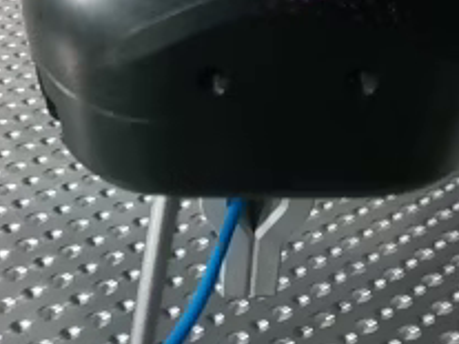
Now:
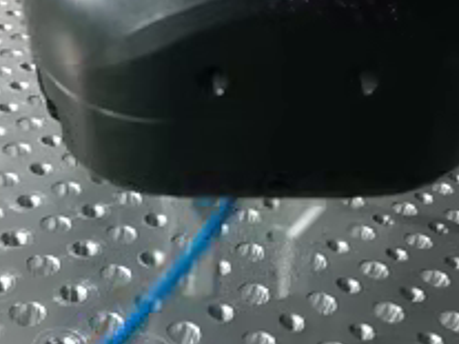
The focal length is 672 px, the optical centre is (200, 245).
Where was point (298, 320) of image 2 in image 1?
out of view
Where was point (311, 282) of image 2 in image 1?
out of view
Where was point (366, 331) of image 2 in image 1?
out of view
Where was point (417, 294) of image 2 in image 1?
out of view
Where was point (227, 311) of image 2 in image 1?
out of view
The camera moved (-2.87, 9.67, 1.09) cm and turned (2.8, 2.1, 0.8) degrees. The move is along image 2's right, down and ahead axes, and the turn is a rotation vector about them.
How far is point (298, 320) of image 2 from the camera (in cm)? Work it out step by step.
Same point in image 1: out of view, so can't triangulate
Estimated depth ≈ 18.7 cm
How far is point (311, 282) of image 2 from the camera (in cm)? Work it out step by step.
Same point in image 1: out of view, so can't triangulate
Estimated depth ≈ 20.1 cm
